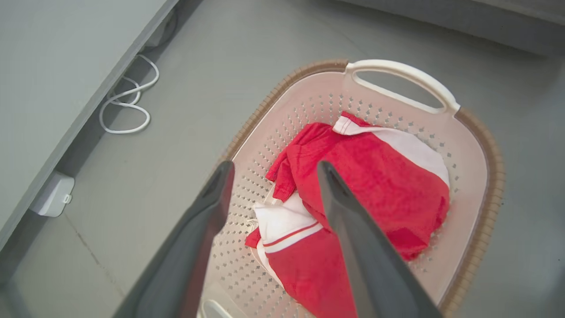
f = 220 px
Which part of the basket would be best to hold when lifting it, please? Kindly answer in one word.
Handle
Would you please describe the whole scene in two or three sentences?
A pale basket with a tan rim and small holes sits on a grey floor, with red and white fabric inside it. Two dark gripper fingers reach in from the bottom of the view. On the left, a white cable and a small white device lie near the edge of a grey surface.
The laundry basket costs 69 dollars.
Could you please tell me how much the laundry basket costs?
The laundry basket costs 69 dollars.
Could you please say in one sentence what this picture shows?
A gripper is held above a pale pink laundry basket containing red and white fabric items on a grey floor.
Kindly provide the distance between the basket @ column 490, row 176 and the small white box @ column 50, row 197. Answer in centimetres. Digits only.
74
